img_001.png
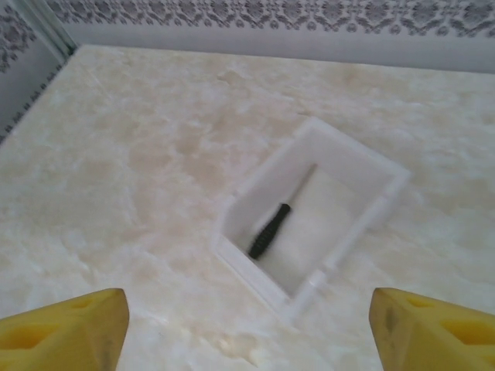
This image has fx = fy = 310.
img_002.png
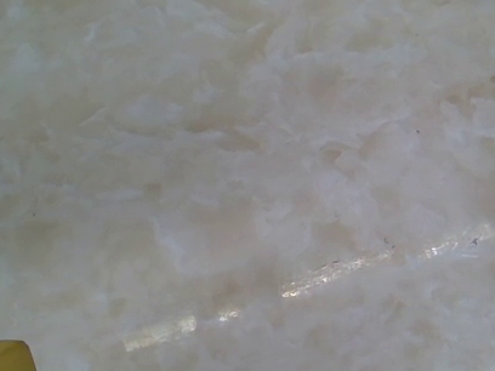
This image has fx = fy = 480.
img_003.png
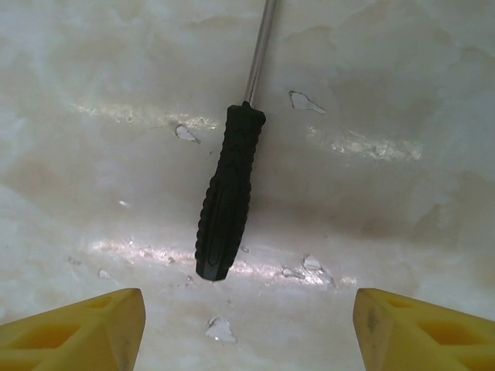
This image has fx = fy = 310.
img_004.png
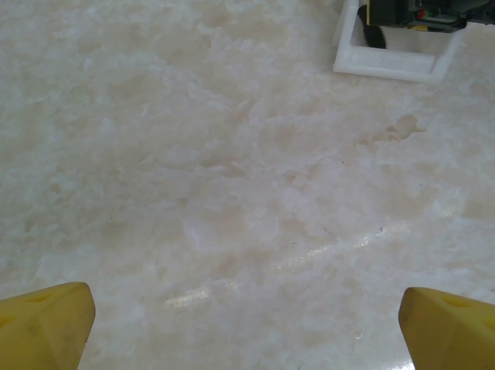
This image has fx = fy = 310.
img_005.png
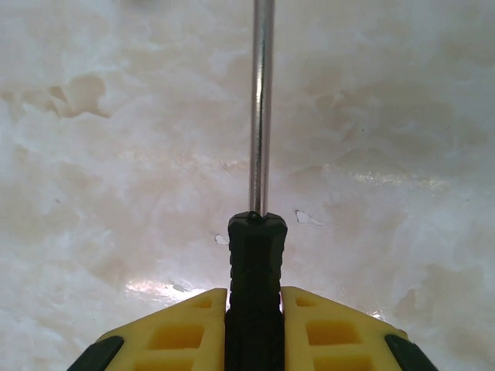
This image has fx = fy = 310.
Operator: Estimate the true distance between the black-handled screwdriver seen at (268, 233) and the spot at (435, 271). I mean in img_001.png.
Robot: About 176 millimeters.
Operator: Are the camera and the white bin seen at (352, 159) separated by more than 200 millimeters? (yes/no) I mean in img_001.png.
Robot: yes
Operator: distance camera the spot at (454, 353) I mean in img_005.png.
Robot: Roughly 173 millimeters from the viewpoint.
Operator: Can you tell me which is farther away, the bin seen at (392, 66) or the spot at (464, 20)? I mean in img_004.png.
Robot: The bin seen at (392, 66) is further away.
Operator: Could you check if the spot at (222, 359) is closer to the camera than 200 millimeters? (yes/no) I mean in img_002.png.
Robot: no
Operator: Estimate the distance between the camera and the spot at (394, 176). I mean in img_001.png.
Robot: Close to 285 millimeters.
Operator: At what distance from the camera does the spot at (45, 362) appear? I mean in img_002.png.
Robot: It's about 299 millimeters away.
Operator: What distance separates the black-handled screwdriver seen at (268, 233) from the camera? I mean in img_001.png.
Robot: That's 346 millimeters.
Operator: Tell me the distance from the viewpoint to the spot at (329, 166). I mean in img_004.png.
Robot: Roughly 353 millimeters.
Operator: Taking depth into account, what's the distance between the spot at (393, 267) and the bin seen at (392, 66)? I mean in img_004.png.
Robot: About 220 millimeters, straight-line.
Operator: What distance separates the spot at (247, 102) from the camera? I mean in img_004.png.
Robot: Somewhere near 377 millimeters.
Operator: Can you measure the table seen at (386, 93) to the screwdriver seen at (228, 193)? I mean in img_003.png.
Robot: Roughly 77 millimeters in a straight line.
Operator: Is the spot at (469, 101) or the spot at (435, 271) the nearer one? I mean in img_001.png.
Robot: It's the spot at (435, 271).
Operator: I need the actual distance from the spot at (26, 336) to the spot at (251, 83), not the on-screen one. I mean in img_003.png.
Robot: 111 millimeters or so.
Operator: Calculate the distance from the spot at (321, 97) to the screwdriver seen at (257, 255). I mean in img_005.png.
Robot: Close to 121 millimeters.
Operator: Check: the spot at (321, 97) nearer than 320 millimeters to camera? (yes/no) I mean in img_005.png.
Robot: yes
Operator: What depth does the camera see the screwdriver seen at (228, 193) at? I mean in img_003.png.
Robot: 124 millimeters, roughly.
